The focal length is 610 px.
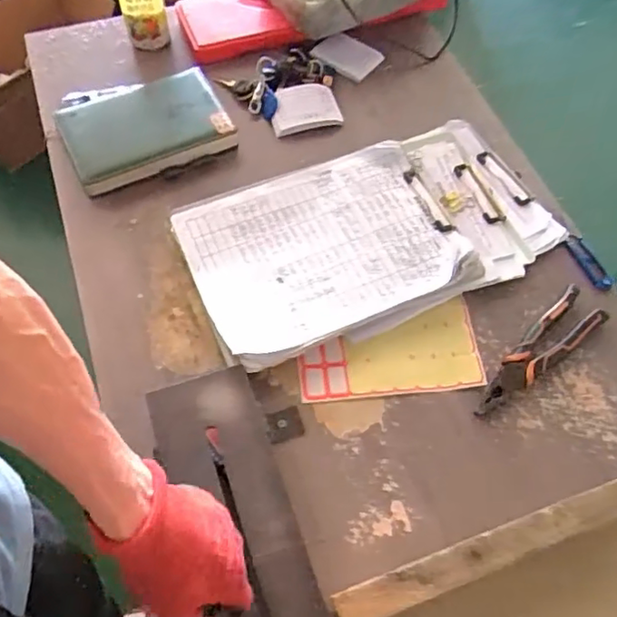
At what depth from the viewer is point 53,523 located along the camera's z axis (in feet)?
1.80

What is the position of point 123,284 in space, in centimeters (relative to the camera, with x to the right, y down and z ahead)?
(-21.3, -2.8, 70.2)

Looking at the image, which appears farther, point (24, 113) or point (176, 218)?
point (24, 113)

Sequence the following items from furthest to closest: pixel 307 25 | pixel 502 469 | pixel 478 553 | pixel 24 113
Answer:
pixel 24 113 → pixel 307 25 → pixel 502 469 → pixel 478 553

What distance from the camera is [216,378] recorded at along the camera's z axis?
0.59 m

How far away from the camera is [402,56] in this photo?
2.799ft

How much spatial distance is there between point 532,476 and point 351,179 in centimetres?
38.2

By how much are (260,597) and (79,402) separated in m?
0.25

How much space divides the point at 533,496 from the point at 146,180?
1.863ft

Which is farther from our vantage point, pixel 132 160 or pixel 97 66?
pixel 97 66

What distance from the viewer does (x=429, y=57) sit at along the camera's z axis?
0.86 metres

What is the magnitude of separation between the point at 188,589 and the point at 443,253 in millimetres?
424

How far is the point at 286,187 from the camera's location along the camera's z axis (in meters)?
0.72

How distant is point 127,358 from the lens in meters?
0.65

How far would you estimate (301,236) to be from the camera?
701mm

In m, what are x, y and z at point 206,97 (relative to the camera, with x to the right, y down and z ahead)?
(-0.133, -0.275, 0.792)

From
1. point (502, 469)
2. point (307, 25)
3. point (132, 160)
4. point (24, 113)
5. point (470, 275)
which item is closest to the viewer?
point (502, 469)

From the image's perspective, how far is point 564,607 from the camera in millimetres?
535

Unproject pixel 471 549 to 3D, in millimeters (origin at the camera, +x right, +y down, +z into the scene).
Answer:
(137, 202, 510)

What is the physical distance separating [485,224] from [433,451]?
0.28 m

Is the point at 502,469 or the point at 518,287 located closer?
the point at 502,469

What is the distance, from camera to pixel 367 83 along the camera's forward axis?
0.85 metres

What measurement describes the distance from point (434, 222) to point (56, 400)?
469 mm
